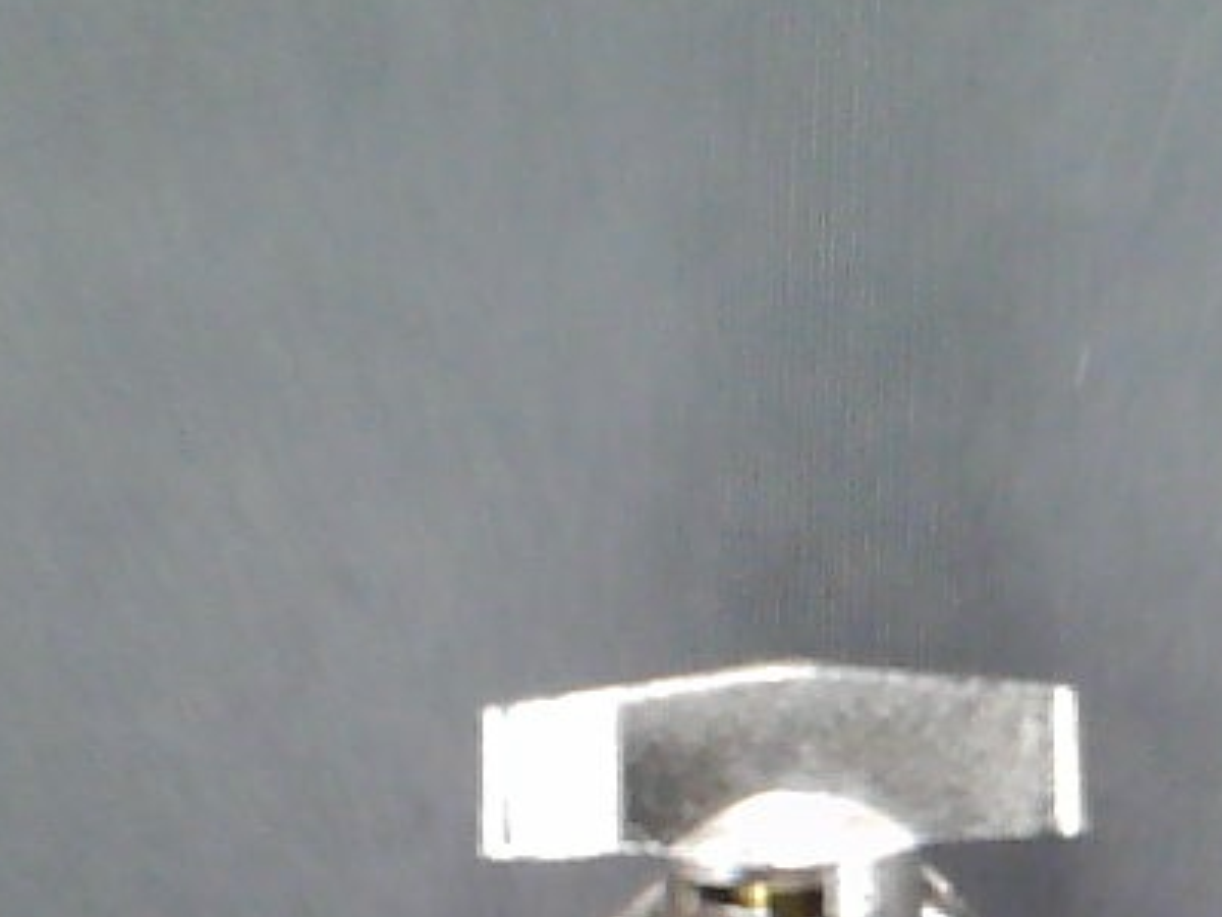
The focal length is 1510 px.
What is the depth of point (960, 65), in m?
0.353
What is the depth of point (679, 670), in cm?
31.0
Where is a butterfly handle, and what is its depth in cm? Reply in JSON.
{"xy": [783, 765], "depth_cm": 10.9}
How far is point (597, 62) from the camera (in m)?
0.349
